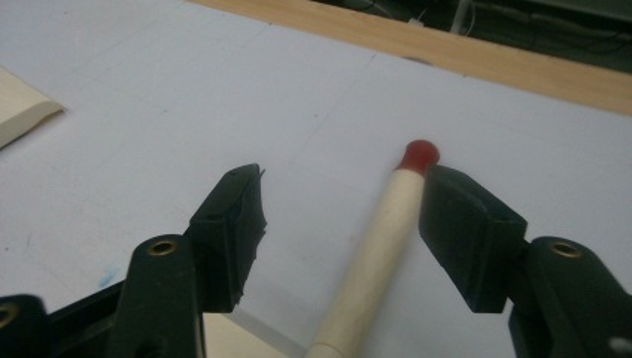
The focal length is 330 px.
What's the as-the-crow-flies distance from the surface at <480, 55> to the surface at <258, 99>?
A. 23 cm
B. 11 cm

A

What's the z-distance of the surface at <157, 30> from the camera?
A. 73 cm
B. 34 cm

B

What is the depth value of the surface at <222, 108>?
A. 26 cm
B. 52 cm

A

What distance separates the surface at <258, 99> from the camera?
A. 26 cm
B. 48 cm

A

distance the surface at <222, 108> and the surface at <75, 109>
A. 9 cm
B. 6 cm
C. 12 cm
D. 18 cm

C

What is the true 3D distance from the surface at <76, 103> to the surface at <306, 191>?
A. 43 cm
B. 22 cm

B

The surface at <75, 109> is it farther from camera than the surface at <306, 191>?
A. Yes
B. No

A

